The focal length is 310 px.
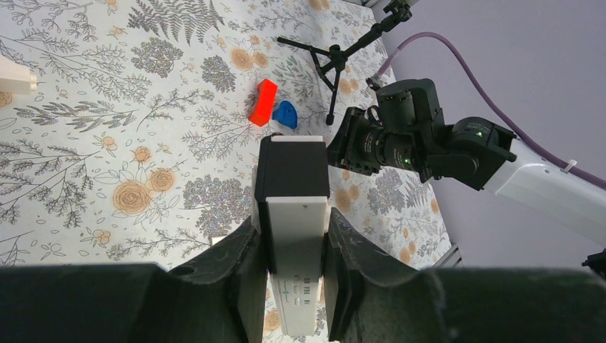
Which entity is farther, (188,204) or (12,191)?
(188,204)

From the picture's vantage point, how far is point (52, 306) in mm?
31

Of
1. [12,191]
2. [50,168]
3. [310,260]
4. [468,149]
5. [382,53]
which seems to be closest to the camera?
[310,260]

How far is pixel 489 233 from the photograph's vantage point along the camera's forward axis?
79.7 centimetres

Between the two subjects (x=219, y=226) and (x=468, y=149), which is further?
(x=219, y=226)

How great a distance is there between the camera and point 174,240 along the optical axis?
1.242 ft

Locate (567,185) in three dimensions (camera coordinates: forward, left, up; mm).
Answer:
(330, -285, -12)

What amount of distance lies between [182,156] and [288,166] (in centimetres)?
34.8

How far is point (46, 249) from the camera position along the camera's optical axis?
299 mm

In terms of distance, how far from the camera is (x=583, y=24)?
594mm

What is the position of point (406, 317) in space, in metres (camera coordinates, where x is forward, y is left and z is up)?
(0.042, -0.014, -0.020)

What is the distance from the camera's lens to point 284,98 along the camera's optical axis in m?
0.561

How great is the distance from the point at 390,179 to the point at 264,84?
0.381 m

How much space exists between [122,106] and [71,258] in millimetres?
183

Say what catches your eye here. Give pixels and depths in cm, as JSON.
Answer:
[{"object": "remote control", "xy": [294, 193], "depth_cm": 9.5}]

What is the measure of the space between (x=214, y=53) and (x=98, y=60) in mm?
164

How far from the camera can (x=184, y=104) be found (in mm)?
429

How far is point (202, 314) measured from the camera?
0.048 meters
